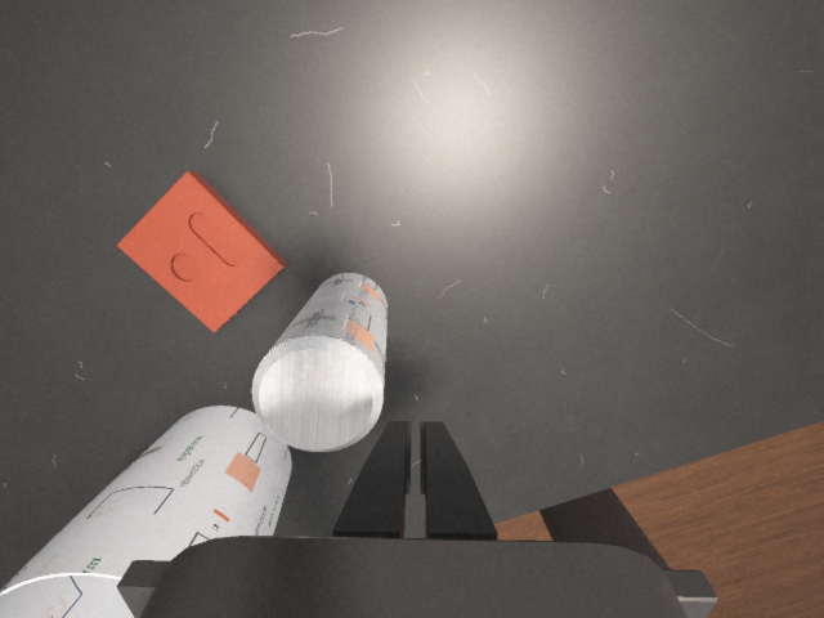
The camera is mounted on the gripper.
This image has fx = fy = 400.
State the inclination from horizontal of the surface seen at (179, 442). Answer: 87 deg
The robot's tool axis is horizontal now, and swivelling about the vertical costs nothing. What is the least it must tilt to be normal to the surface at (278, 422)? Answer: 89 deg
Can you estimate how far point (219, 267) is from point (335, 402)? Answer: 15.6 centimetres
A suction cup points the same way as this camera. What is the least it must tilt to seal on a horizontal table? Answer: 17 deg
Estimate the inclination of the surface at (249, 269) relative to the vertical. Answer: 89 deg
